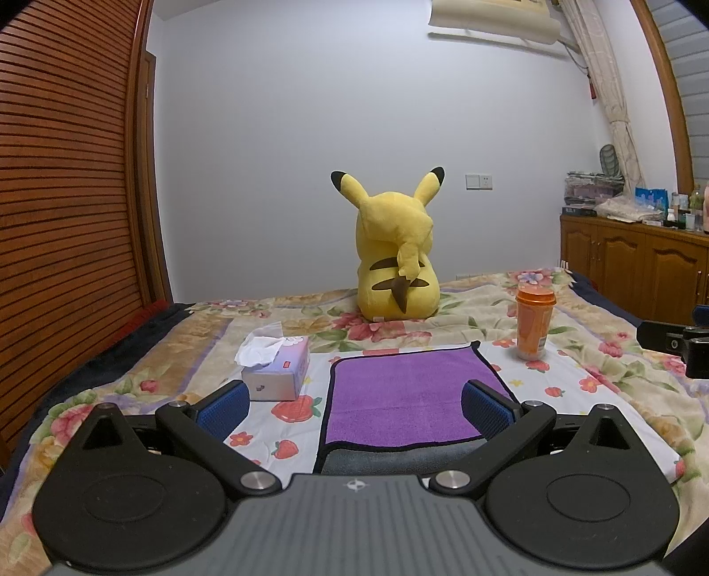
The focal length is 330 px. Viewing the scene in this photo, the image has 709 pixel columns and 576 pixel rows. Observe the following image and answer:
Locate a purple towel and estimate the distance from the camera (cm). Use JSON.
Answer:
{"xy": [405, 392], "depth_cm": 50.9}

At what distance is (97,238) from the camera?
0.651 metres

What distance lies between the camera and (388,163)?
1729 mm

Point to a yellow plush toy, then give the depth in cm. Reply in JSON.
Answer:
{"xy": [396, 253], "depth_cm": 86.7}

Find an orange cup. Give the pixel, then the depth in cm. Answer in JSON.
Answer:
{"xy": [533, 321], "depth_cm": 55.0}

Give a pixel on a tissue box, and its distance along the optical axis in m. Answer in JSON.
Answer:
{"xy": [277, 370], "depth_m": 0.503}

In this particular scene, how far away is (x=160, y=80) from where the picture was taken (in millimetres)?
1480

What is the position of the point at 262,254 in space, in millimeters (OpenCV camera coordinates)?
(-567, -305, 1857)

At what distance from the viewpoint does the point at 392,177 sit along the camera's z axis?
175.3 cm

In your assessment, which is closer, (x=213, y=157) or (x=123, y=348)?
(x=123, y=348)

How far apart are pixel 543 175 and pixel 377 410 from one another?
1.955m

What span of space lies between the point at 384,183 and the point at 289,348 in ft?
4.723

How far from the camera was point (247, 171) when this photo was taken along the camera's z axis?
1.710 m

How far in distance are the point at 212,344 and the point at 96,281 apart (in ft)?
1.212

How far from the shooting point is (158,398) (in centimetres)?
51.7

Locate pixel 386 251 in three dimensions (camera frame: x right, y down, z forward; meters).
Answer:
(0.073, -0.147, 0.876)

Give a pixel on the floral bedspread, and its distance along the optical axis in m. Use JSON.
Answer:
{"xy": [620, 377], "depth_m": 0.470}

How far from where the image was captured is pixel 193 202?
5.733 ft

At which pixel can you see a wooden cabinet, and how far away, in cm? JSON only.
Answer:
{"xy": [633, 262], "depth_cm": 117.5}

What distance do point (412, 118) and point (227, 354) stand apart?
162.8 cm

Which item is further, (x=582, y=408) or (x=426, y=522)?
(x=582, y=408)

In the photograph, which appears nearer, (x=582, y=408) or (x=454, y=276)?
(x=582, y=408)

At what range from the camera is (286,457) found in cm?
37.8
